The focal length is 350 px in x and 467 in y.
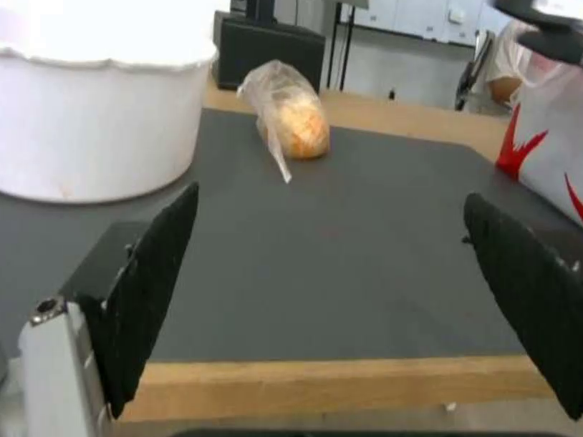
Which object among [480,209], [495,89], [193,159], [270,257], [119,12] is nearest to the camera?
[480,209]

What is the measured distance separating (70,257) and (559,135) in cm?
49.6

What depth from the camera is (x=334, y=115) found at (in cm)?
63.7

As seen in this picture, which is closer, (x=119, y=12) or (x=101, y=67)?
(x=101, y=67)

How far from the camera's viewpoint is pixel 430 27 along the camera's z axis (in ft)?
9.219

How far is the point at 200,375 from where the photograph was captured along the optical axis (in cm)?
18.4

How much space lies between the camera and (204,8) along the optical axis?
734mm

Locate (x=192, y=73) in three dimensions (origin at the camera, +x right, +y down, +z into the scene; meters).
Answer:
(-0.079, -0.087, 0.278)

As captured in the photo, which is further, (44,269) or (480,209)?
(44,269)

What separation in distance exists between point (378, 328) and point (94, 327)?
0.185 metres

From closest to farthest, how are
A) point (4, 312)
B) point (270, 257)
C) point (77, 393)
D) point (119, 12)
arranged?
point (77, 393), point (4, 312), point (270, 257), point (119, 12)

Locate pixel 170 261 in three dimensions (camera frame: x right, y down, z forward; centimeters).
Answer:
(-3.7, 1.0, 10.9)

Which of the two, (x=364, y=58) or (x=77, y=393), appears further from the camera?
(x=364, y=58)

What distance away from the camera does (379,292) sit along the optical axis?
10.11 inches

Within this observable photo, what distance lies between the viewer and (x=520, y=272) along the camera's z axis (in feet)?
0.315

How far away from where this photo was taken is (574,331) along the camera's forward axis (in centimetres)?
7.9

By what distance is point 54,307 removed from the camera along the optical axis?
0.251ft

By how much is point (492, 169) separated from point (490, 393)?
370 millimetres

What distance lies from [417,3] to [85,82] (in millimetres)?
3011

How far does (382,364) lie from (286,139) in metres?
0.246

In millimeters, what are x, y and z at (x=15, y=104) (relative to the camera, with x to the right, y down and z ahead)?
(-178, -56, 226)

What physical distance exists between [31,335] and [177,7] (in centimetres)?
76.8

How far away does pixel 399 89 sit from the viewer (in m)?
3.206
